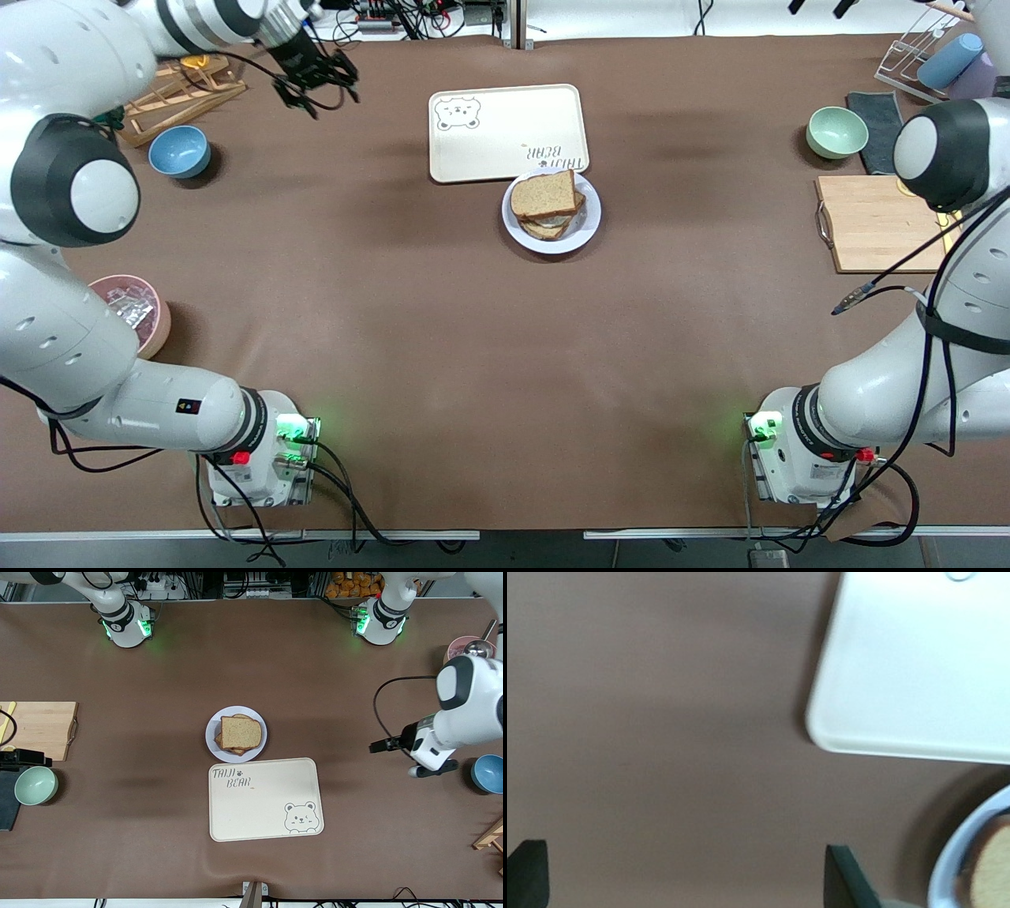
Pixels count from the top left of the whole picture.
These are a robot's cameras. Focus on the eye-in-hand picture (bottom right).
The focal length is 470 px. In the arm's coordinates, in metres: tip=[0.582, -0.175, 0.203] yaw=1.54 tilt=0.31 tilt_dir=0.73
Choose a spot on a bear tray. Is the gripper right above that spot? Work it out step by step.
Bear tray: pixel (966, 651)
Going straight down, the gripper lands at: (642, 696)
Gap right in the image ≈ 0.278 m
Gap up in the image ≈ 0.015 m
Image right, in the arm's axes = (cos(yaw), sin(yaw)) = (cos(1.54), sin(1.54)) = (0.031, 1.000)
Image up, in the arm's axes = (-sin(yaw), cos(yaw)) = (-1.000, 0.031)
Move = gap right × image right + gap up × image up = 0.278 × (0.031, 1.000) + 0.015 × (-1.000, 0.031) = (-0.006, 0.278) m
Goal = tip + move = (0.582, -0.175) + (-0.006, 0.278) = (0.576, 0.103) m
Length of the move = √((-0.006)² + 0.278²) = 0.278 m
Lined up (within 0.02 m)? 0.278 ≥ 0.02, so no
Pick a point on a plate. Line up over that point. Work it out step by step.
Plate: pixel (948, 883)
Going straight down, the gripper lands at: (642, 696)
Gap right in the image ≈ 0.279 m
Gap up in the image ≈ -0.213 m
Image right, in the arm's axes = (cos(yaw), sin(yaw)) = (cos(1.54), sin(1.54)) = (0.031, 1.000)
Image up, in the arm's axes = (-sin(yaw), cos(yaw)) = (-1.000, 0.031)
Move = gap right × image right + gap up × image up = 0.279 × (0.031, 1.000) + (-0.213) × (-1.000, 0.031) = (0.222, 0.272) m
Goal = tip + move = (0.582, -0.175) + (0.222, 0.272) = (0.804, 0.097) m
Length of the move = √(0.222² + 0.272²) = 0.351 m
Lined up already (within 0.02 m)? 0.351 ≥ 0.02, so no
